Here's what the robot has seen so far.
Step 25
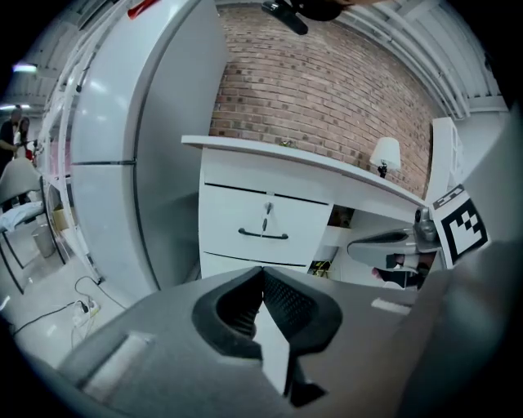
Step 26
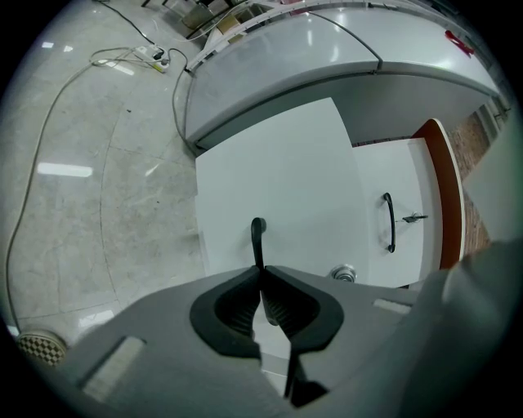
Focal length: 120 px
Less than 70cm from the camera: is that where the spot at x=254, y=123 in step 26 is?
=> Yes
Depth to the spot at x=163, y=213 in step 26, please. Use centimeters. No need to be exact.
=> 34
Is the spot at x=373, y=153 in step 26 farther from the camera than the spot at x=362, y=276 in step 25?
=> No
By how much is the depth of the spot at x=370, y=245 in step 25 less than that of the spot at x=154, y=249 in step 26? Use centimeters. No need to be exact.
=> 16
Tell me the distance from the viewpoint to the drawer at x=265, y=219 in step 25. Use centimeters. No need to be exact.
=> 26
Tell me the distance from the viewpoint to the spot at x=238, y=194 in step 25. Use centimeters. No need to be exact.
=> 25
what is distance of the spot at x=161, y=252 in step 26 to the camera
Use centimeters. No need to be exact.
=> 31
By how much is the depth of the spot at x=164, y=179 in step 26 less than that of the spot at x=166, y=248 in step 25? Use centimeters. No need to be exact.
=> 10
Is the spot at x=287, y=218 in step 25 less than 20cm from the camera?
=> No
